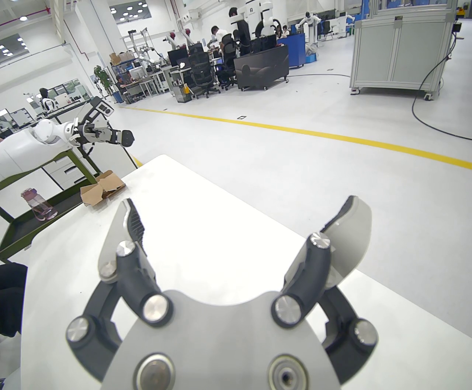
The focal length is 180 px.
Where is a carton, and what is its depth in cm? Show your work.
Location: (108, 183)
Endpoints: (82, 200), (118, 176)
Size in the image = sqrt((118 - 82)^2 + (200 - 176)^2) = 43 px
True size ≈ 14.0 cm
Depth = focal length * true size / size in the image = 180 * 14.0 / 43 = 58.6 cm
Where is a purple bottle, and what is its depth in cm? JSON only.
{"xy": [43, 210], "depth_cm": 84.9}
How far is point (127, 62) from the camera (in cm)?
329.5
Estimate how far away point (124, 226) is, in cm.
8.9
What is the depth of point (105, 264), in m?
0.07
